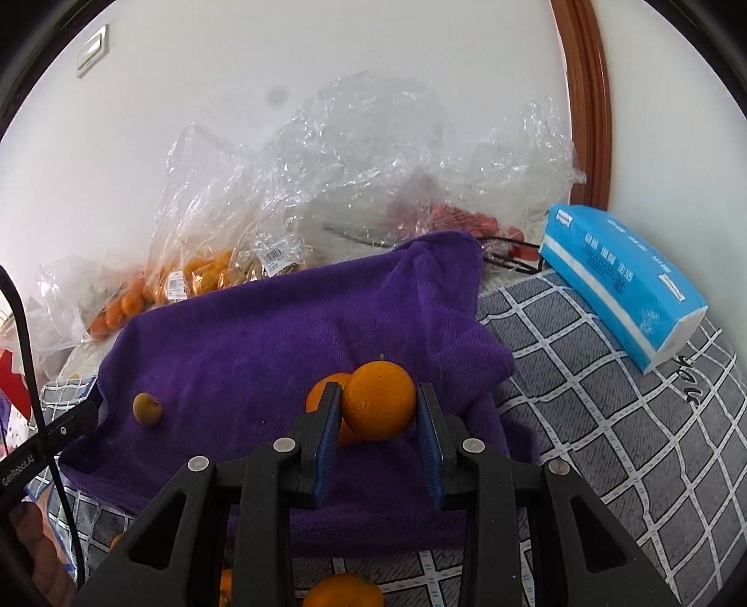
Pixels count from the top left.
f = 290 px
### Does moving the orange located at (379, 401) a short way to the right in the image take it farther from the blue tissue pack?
No.

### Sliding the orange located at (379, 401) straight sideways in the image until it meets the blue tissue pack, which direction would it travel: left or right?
Right.

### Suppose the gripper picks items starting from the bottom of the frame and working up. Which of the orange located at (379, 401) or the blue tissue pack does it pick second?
The blue tissue pack.

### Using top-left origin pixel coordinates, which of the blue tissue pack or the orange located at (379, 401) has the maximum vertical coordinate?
The orange.

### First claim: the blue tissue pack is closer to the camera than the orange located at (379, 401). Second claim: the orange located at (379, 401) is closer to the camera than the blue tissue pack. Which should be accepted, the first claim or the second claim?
The second claim.

